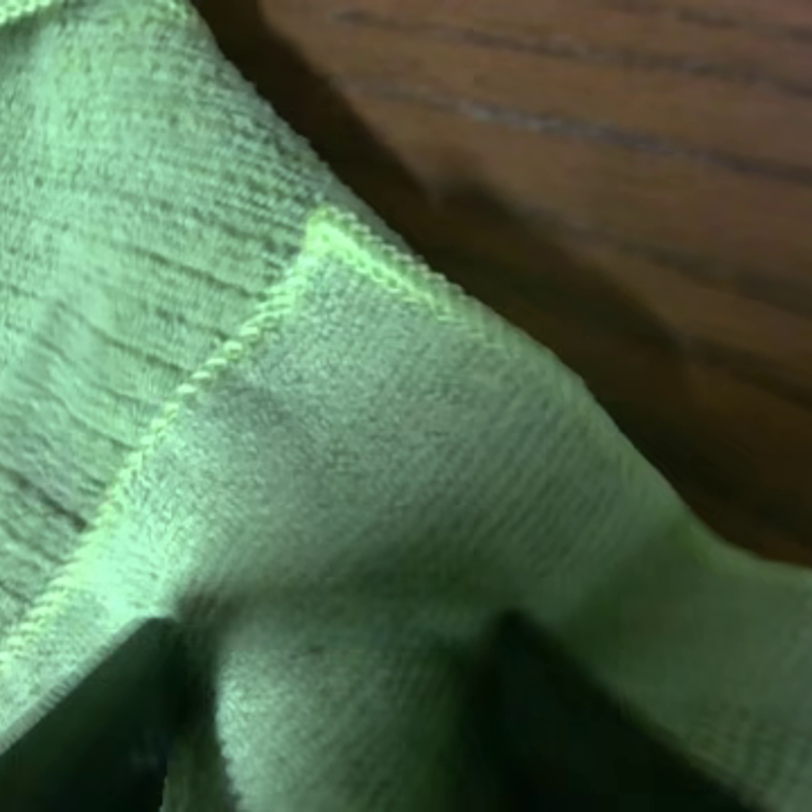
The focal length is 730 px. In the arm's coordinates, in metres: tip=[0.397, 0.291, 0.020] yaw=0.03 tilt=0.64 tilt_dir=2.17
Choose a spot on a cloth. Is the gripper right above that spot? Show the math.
Cloth: pixel (161, 407)
Going straight down, the gripper lands at: (321, 671)
Error right in the picture ~ -0.035 m
Error up in the picture ~ 0.037 m
Picture right, in the arm's axes = (cos(yaw), sin(yaw)) = (cos(0.03), sin(0.03)) = (1.000, 0.030)
Picture up, in the arm's axes = (-sin(yaw), cos(yaw)) = (-0.030, 1.000)
Move = error right * picture right + error up * picture up = -0.035 * (1.000, 0.030) + 0.037 * (-0.030, 1.000) = (-0.036, 0.036) m
Target = tip + move = (0.397, 0.291) + (-0.036, 0.036) = (0.361, 0.327) m
Length of the move = sqrt((-0.036)**2 + 0.036**2) = 0.051 m
Lined up (within 0.02 m)? 0.051 >= 0.02, so no
